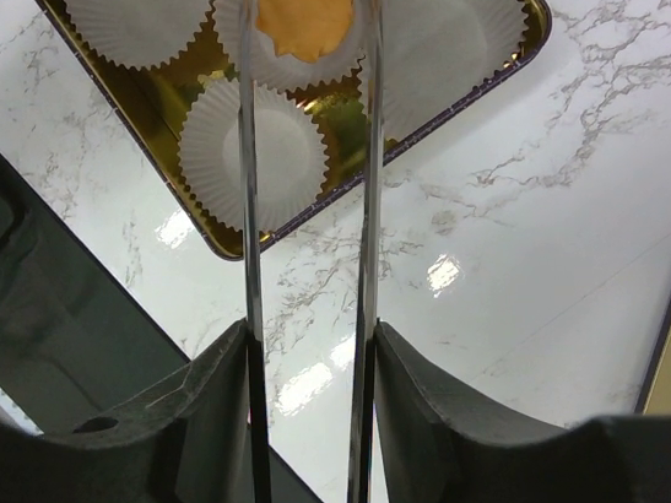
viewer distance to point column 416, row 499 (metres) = 0.085
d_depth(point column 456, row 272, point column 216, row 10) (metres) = 0.042
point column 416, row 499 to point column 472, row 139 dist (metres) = 0.202
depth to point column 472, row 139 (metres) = 0.250
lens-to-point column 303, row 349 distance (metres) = 0.281
